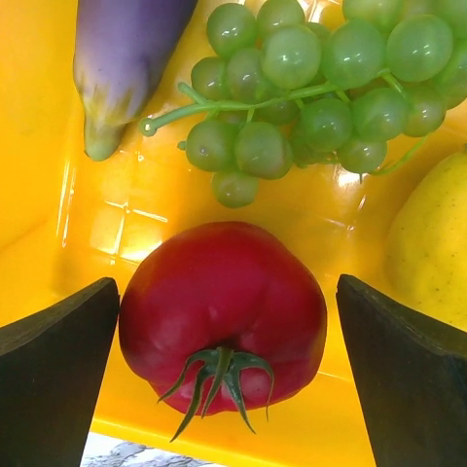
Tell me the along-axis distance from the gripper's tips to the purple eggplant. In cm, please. 4.8 centimetres
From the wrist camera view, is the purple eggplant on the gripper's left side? Yes
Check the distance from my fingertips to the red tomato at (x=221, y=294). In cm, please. 2.8 centimetres
